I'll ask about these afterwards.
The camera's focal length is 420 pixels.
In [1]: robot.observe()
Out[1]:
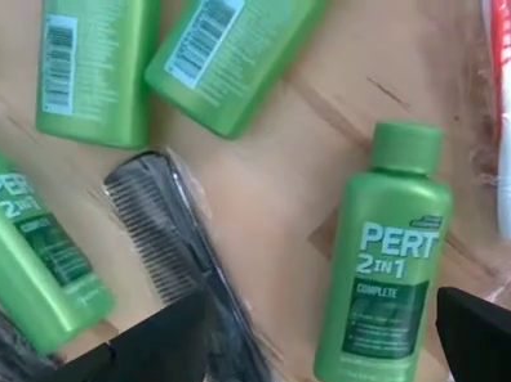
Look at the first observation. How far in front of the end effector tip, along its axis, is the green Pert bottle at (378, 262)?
32 mm
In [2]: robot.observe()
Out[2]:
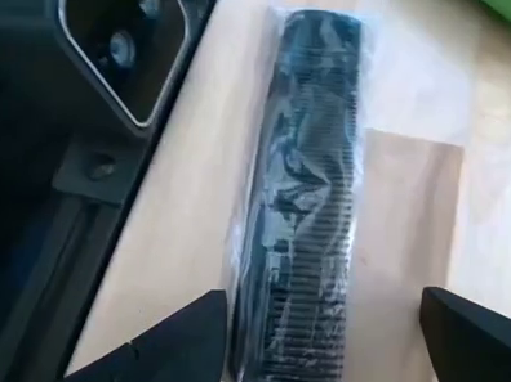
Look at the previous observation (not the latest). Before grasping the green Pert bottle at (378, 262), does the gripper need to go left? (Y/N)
N
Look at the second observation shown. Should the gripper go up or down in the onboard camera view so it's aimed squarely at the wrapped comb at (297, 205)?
up
